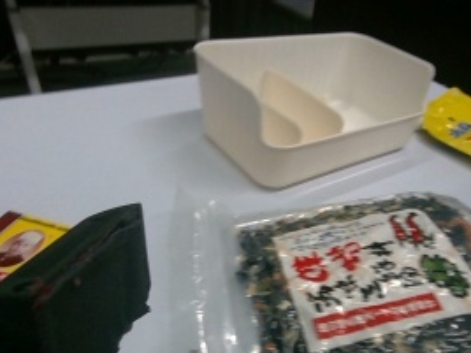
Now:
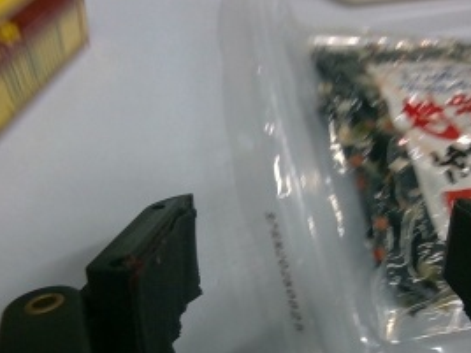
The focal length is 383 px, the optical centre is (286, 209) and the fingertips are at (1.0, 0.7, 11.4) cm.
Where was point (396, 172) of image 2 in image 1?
[281, 310]
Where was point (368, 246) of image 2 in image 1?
out of view
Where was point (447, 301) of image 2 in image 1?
out of view
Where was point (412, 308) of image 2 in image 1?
out of view
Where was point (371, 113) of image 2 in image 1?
[269, 271]
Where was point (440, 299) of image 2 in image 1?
out of view
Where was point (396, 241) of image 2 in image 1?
out of view
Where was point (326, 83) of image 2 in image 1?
[243, 254]
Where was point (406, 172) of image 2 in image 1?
[289, 309]
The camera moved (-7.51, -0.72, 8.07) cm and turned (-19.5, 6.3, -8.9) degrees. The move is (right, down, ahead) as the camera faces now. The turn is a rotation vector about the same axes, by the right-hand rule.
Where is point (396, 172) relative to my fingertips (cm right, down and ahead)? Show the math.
Match in image 1: (281, 310)
Lens distortion: small
Corrected for the turn = (281, 310) rotated by (19.5, -6.3, 8.9) degrees = (234, 173)
Shift in x = 234 - 396 = -162 px
Pixels from centre = 234 - 286 = -52 px
Depth = (focal length * move right - pixels from centre * move ahead) / shift = (383 * (-7.51) - (-52) * 8.07) / (-162) = (-2876.33 - (-419.64)) / (-162) = -2456.69 / (-162) = 15.2 cm
Right of the camera = (x - centre x) * depth / focal length = (396 - 286) * 15.2 / 383 = 4.4 cm
Down from the camera = (y - centre y) * depth / focal length = (172 - 209) * 15.2 / 383 = -1.5 cm
From the fingertips = (right, down, depth) - fingertips = (4.4, -1.5, 15.2) - (1.0, 0.7, 11.4) = (3.4, -2.2, 3.8) cm
Between the fingers? no
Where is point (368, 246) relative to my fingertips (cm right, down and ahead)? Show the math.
Match in image 1: out of view, so can't triangulate
Estimated depth ~ 14.2 cm
Right of the camera = (x - centre x) * depth / focal length = (368 - 286) * 14.2 / 383 = 3.0 cm
Down from the camera = (y - centre y) * depth / focal length = (246 - 209) * 14.2 / 383 = 1.4 cm
From the fingertips = (right, down, depth) - fingertips = (3.0, 1.4, 14.2) - (1.0, 0.7, 11.4) = (2.0, 0.7, 2.8) cm
Between the fingers? no
